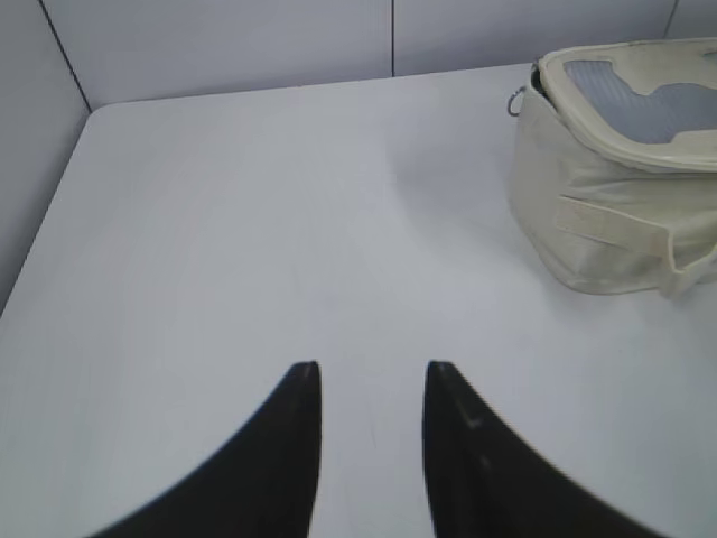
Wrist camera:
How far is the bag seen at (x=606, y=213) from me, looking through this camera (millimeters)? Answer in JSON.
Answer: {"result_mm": 394}
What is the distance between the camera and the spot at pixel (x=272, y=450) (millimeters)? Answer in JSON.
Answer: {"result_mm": 82}
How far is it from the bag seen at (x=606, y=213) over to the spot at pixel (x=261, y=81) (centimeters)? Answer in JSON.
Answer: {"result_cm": 49.4}
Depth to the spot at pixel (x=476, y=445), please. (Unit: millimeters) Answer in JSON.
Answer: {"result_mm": 84}
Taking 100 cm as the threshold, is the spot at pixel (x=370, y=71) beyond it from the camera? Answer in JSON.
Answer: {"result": false}
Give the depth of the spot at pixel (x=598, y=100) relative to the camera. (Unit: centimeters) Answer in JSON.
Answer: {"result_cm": 40.4}
